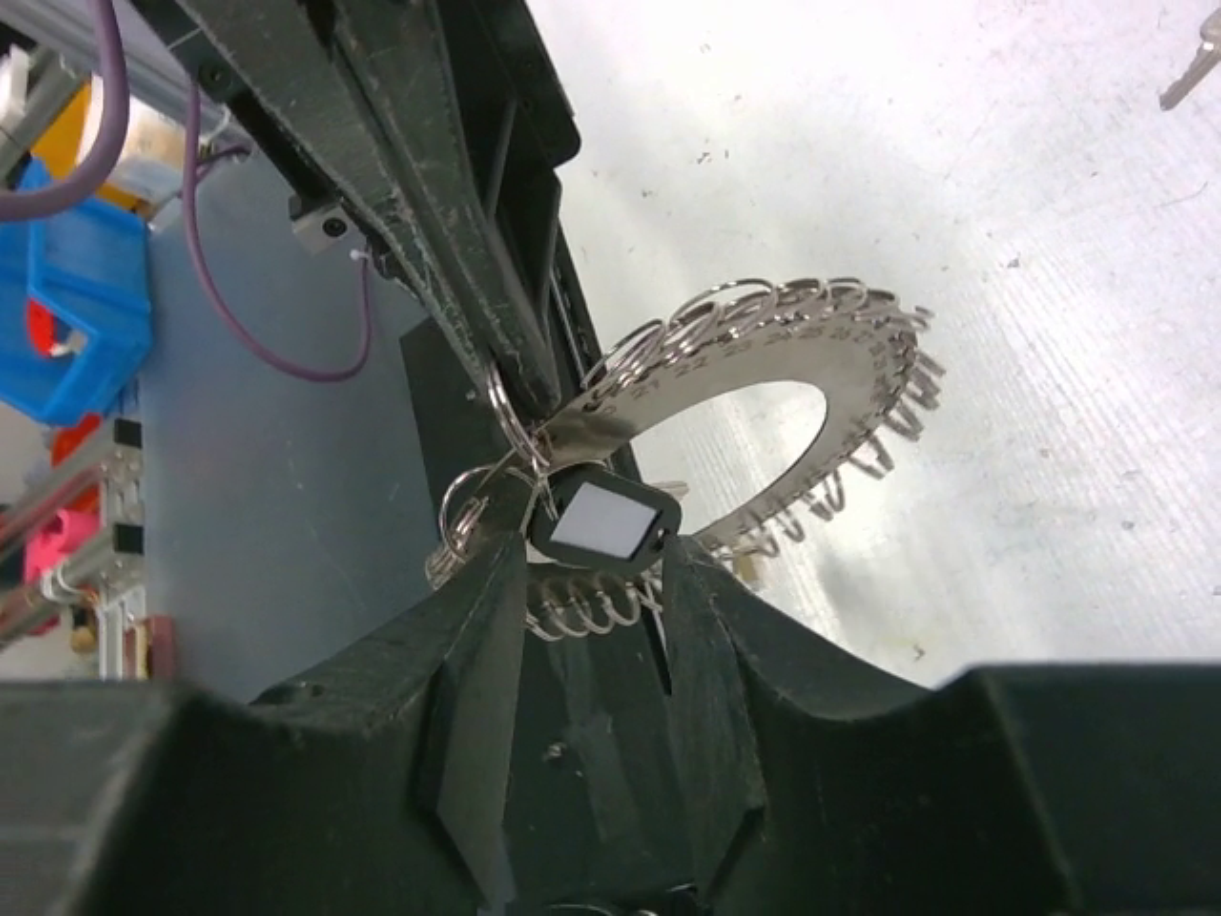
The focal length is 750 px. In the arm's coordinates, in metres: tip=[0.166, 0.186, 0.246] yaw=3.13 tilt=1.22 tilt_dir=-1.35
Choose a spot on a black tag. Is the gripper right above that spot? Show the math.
Black tag: at (613, 523)
Where the gripper would land: (625, 558)
Error right in the picture: about 0.000 m
Error up in the picture: about 0.007 m
Picture right, in the arm's axes = (cos(yaw), sin(yaw)) = (cos(3.13), sin(3.13)) = (-1.000, 0.012)
Picture up, in the arm's axes = (-sin(yaw), cos(yaw)) = (-0.012, -1.000)
Move = error right * picture right + error up * picture up = 0.000 * (-1.000, 0.012) + 0.007 * (-0.012, -1.000) = (0.000, -0.007) m
Target = tip + move = (0.166, 0.186) + (0.000, -0.007) = (0.166, 0.179) m
Length of the move = sqrt(0.000^2 + (-0.007)^2) = 0.007 m
Lined up (within 0.02 m)? 0.007 < 0.02, so yes
